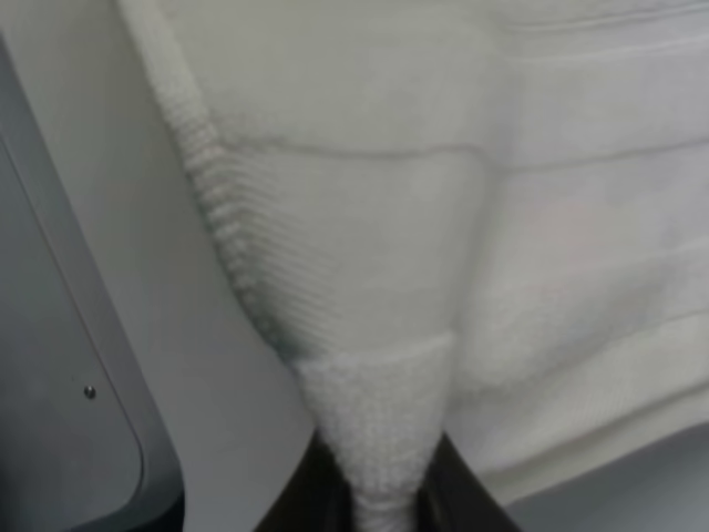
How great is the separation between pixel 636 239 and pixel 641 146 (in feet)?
0.094

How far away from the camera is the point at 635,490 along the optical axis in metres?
0.227

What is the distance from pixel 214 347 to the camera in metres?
0.241

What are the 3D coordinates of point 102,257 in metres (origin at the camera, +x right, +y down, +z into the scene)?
(-0.090, -0.004, 0.241)

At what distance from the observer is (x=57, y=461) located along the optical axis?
262 millimetres

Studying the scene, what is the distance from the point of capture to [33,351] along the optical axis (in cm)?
25.4

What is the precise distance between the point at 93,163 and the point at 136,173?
16 millimetres

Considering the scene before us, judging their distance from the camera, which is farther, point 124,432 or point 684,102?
point 124,432

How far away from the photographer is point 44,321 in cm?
25.0

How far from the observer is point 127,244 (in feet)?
0.782

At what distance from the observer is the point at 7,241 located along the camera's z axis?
0.805 ft

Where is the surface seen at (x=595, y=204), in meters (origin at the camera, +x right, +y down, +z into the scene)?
(0.075, -0.020, 0.212)

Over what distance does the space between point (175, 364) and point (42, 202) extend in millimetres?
74

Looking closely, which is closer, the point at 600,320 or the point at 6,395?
the point at 600,320

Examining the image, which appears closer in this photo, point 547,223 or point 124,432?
point 547,223

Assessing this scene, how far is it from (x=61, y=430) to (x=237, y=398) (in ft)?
0.237

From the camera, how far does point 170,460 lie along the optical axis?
25.4cm
